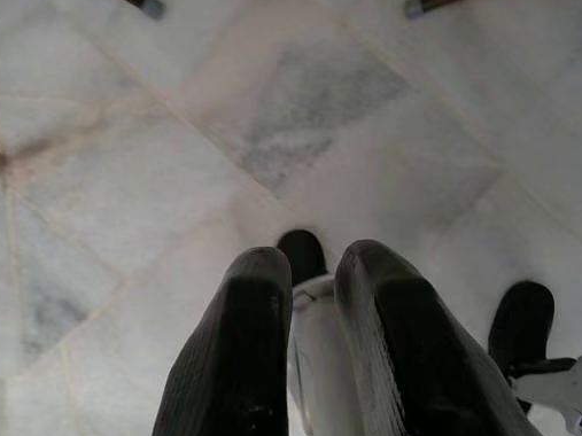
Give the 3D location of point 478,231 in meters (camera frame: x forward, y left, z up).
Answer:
(0.642, -0.254, -0.018)

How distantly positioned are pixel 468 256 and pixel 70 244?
0.553 metres

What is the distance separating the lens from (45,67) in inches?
26.31

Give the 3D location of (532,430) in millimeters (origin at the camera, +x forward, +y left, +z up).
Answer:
(63, -32, -29)

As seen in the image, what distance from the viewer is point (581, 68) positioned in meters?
0.655

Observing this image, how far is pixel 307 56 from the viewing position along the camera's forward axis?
66.0 cm

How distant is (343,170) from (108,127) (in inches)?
13.31

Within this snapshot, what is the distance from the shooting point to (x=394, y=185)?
64.8 centimetres

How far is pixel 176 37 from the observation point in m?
0.664

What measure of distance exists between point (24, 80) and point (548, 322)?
79.6 cm

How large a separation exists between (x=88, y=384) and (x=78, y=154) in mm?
325

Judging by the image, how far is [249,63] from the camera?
2.168ft

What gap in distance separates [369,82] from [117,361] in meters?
0.522

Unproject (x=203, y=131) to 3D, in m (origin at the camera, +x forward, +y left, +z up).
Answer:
(0.659, 0.123, 0.121)

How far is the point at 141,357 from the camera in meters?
0.641

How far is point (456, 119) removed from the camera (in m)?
0.652

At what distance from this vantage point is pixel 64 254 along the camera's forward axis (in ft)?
2.153

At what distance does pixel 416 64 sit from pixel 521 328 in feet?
1.244
